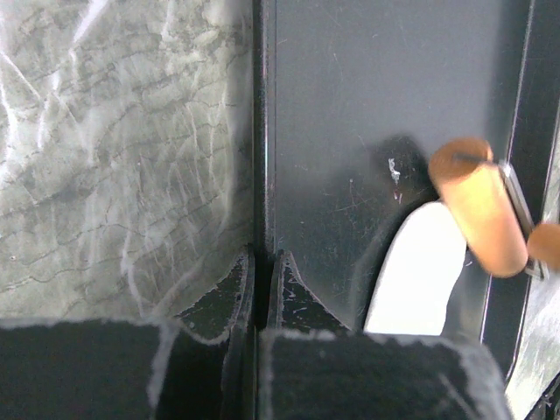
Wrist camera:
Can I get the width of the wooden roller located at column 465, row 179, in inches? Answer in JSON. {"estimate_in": 1.1}
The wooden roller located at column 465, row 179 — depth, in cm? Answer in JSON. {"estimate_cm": 18.5}
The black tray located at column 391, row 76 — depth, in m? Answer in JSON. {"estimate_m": 0.181}
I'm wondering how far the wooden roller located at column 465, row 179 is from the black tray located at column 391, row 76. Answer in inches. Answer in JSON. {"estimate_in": 2.4}
